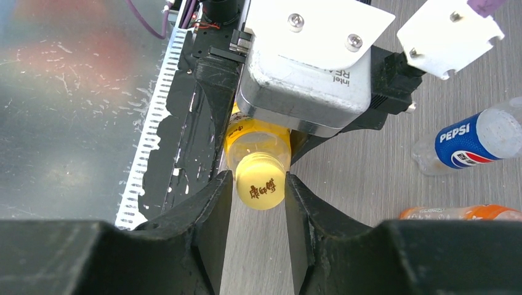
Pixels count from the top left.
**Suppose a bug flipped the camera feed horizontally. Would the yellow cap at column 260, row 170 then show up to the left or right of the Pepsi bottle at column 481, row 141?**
Right

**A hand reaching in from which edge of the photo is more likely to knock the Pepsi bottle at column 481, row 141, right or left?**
Right

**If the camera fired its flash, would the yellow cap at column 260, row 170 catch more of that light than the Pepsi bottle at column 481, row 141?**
Yes

